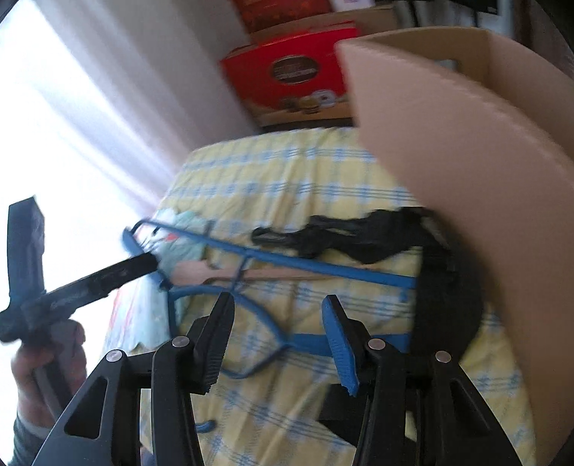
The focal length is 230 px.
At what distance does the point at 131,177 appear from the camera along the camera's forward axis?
13.59 inches

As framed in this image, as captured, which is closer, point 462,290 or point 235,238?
point 462,290

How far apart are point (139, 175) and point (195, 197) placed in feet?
0.588

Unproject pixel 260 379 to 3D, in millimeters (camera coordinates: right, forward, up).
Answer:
(-18, 138, -101)

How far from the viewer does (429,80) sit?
0.075 m

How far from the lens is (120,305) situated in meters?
0.226

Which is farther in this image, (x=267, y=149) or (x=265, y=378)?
(x=267, y=149)

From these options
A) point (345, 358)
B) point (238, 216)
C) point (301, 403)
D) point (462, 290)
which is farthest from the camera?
point (238, 216)

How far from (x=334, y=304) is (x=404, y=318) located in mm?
64

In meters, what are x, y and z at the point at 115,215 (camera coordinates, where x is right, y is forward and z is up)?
(-0.350, 0.384, 0.038)

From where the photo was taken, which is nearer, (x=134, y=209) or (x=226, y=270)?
(x=226, y=270)

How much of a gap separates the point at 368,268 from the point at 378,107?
113mm

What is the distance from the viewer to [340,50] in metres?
0.124

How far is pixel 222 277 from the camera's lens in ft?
0.629

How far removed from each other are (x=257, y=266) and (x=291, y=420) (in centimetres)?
12.1

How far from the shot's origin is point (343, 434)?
0.097 m

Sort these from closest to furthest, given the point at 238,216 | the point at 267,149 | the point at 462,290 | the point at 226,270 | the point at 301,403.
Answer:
1. the point at 462,290
2. the point at 301,403
3. the point at 226,270
4. the point at 238,216
5. the point at 267,149

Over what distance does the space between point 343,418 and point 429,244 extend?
0.390 feet

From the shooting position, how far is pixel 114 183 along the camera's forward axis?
1.150 ft

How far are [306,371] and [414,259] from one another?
0.105 metres

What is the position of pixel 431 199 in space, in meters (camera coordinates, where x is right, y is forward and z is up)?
(0.099, 0.137, 0.023)

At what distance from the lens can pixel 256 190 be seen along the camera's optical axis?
23.0 centimetres

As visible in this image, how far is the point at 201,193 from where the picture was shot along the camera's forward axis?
0.875 ft
